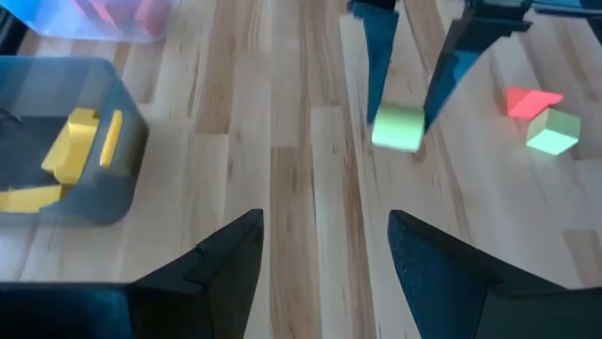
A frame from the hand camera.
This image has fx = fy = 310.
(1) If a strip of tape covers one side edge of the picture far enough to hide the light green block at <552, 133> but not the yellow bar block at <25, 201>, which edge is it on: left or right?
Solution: Right
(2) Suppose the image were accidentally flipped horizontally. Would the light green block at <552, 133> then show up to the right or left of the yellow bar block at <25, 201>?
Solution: Left
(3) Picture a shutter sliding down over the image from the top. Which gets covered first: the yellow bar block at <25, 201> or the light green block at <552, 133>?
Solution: The light green block
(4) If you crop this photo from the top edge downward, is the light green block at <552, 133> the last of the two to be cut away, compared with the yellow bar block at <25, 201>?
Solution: No
